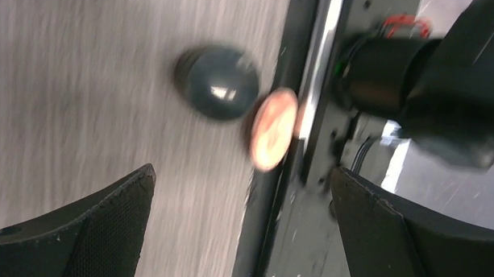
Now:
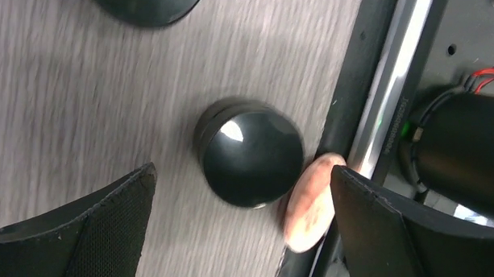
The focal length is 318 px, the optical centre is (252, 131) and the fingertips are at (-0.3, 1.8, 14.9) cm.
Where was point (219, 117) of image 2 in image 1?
[194, 62]
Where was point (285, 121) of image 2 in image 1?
[245, 64]
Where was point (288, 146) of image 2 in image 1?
[249, 84]
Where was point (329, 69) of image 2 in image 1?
[275, 21]
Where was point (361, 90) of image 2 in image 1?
[304, 40]
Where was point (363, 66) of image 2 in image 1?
[303, 22]
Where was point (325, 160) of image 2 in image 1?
[278, 93]
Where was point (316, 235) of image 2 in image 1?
[277, 157]
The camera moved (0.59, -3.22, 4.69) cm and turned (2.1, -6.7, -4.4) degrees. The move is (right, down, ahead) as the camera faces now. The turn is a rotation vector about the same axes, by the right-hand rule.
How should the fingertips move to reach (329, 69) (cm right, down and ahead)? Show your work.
Match in image 1: (275, 21)
Lens distortion: small
With the camera's turn undone = (275, 21) rotated by (-2.1, 6.7, 4.4) degrees = (320, 36)
Shift in y = 36 - 69 = -33 px
Pixels from centre = 36 - 131 = -95 px
Depth = (focal length × move down - pixels from centre × move ahead) / shift = (318 × (-3.22) - (-95) × 4.69) / (-33) = (-1023.96 - (-445.55)) / (-33) = -578.41 / (-33) = 17.5 cm
Right of the camera = (x - centre x) × depth / focal length = (329 - 252) × 17.5 / 318 = 4.2 cm
Down from the camera = (y - centre y) × depth / focal length = (69 - 131) × 17.5 / 318 = -3.4 cm
From the fingertips = (right, down, depth) - fingertips = (4.2, -3.4, 17.5) - (-0.3, 1.8, 14.9) = (4.5, -5.2, 2.6) cm
Between the fingers? no
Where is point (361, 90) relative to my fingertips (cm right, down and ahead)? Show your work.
Match in image 1: (304, 40)
Lens distortion: small
With the camera's turn undone = (304, 40) rotated by (-2.1, 6.7, 4.4) degrees = (349, 56)
Shift in y = 56 - 90 = -34 px
Pixels from centre = 56 - 131 = -75 px
Depth = (focal length × move down - pixels from centre × move ahead) / shift = (318 × (-3.22) - (-75) × 4.69) / (-34) = (-1023.96 - (-351.75)) / (-34) = -672.21 / (-34) = 19.8 cm
Right of the camera = (x - centre x) × depth / focal length = (361 - 252) × 19.8 / 318 = 6.8 cm
Down from the camera = (y - centre y) × depth / focal length = (90 - 131) × 19.8 / 318 = -2.6 cm
From the fingertips = (right, down, depth) - fingertips = (6.8, -2.6, 19.8) - (-0.3, 1.8, 14.9) = (7.1, -4.4, 4.9) cm
Between the fingers? no
